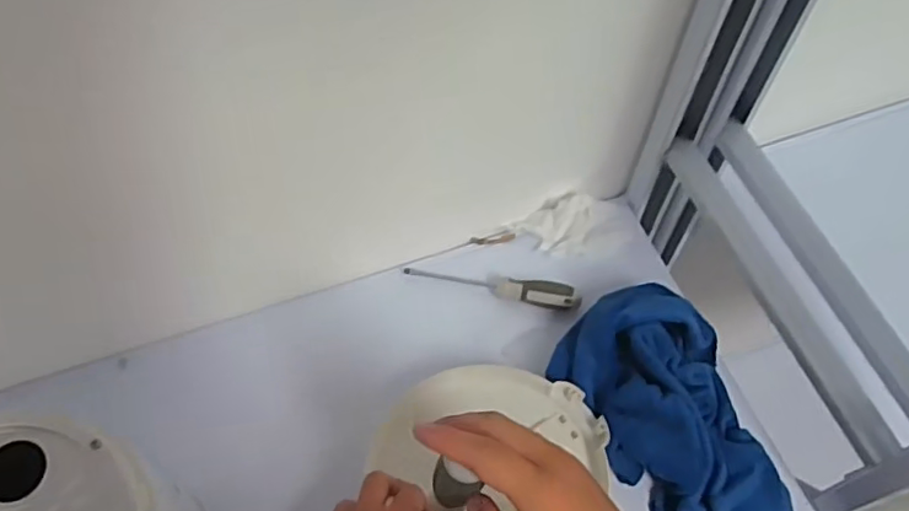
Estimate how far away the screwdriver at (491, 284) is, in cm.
73.1
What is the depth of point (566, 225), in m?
0.740
